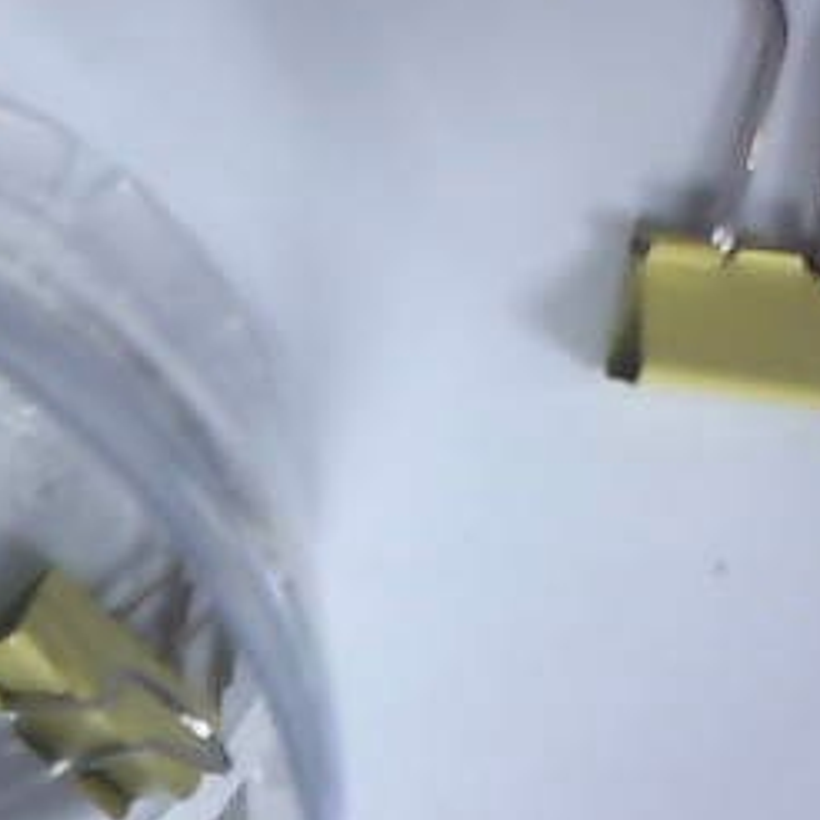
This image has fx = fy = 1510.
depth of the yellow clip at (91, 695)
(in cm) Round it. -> 16 centimetres.
